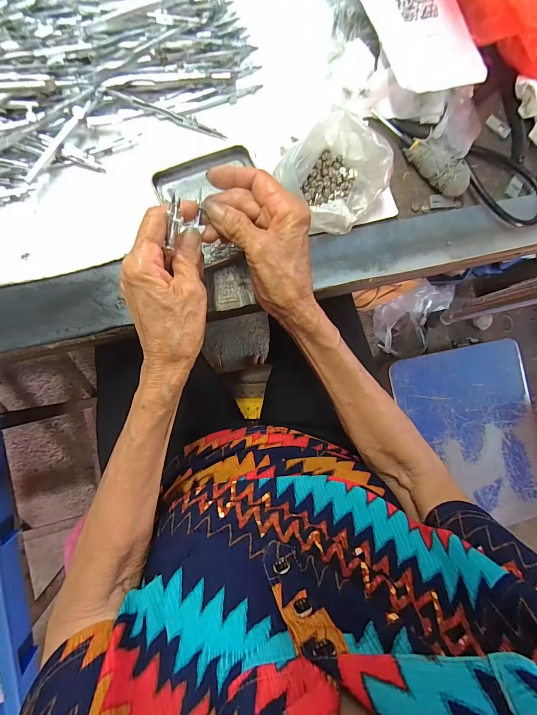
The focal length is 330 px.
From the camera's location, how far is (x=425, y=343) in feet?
3.284

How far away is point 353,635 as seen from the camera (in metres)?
0.186

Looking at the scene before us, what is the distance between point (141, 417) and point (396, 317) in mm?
914

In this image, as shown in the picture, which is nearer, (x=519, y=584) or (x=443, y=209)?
(x=519, y=584)

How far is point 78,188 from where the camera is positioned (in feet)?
0.981

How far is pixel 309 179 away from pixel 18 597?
572mm

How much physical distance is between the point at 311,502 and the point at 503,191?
15.32 inches

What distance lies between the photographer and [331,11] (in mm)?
339

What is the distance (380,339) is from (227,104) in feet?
2.701

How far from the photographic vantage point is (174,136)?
316 mm

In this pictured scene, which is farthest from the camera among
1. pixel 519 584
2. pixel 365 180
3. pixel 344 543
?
pixel 365 180

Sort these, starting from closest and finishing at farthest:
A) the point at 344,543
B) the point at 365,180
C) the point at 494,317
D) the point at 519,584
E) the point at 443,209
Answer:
1. the point at 519,584
2. the point at 344,543
3. the point at 365,180
4. the point at 443,209
5. the point at 494,317

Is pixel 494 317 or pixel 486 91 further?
pixel 494 317

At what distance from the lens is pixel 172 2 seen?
0.941 feet

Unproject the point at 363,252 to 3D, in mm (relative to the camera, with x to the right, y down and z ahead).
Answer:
(94, -105, 332)

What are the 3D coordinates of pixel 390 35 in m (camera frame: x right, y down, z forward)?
(0.116, -0.306, 0.318)

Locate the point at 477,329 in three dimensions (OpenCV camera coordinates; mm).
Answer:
(690, -94, 1107)

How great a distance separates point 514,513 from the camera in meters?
0.929

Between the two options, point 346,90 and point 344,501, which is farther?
point 346,90

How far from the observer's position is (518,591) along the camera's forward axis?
0.618 ft

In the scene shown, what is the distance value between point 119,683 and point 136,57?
45.3 centimetres

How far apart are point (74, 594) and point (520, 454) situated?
1.120 meters

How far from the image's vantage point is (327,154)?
1.050 feet
